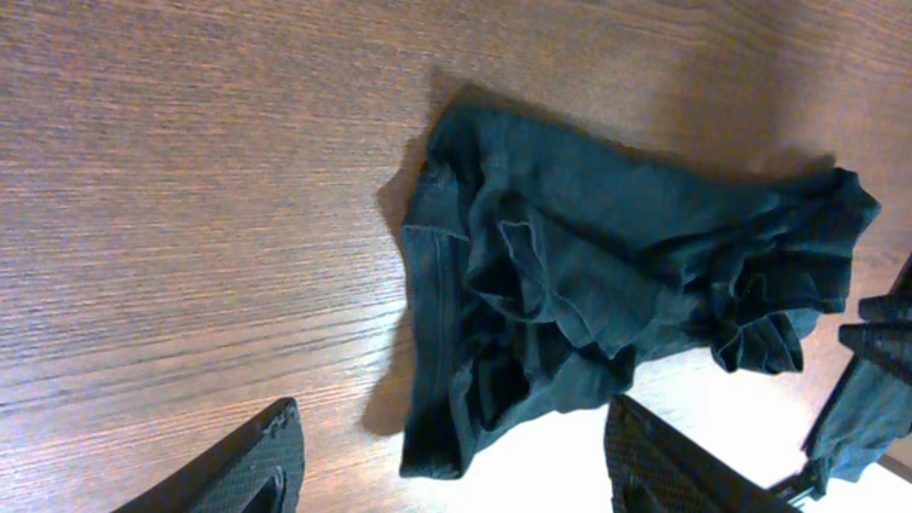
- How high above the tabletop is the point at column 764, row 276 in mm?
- 32 millimetres
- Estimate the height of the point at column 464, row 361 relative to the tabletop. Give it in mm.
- 22 millimetres
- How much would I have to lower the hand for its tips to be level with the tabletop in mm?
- 120 millimetres
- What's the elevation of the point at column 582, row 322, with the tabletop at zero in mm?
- 39 millimetres
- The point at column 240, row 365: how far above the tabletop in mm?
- 0 millimetres
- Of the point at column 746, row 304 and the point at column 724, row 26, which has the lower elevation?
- the point at column 724, row 26
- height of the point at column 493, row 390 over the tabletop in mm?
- 32 millimetres
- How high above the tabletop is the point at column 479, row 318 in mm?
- 15 millimetres
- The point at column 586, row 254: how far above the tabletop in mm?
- 26 millimetres
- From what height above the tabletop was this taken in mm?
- 186 millimetres
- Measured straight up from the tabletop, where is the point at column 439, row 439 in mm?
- 18 millimetres
